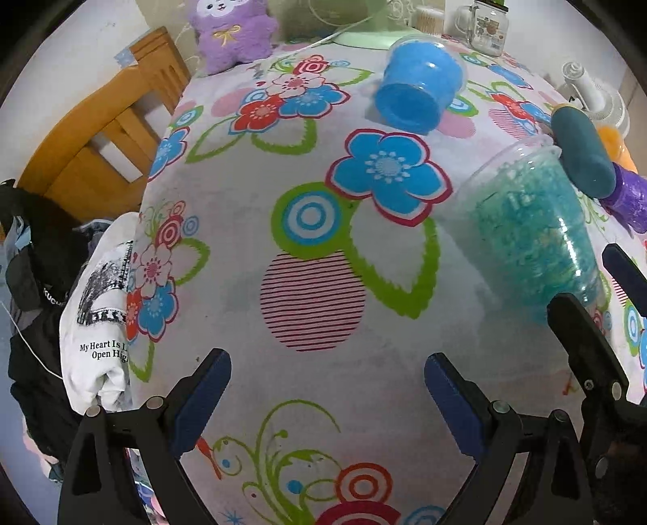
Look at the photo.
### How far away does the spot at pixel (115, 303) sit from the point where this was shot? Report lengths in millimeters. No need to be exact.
258 millimetres

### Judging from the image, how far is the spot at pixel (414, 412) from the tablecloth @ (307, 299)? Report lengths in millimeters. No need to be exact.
83 millimetres

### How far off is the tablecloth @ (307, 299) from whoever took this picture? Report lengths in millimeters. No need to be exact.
134 millimetres

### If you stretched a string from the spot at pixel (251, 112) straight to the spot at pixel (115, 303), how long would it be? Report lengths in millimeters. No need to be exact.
308 millimetres

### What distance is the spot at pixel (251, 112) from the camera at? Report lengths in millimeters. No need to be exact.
206 millimetres

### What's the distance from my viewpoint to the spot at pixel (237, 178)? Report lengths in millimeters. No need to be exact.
172 millimetres

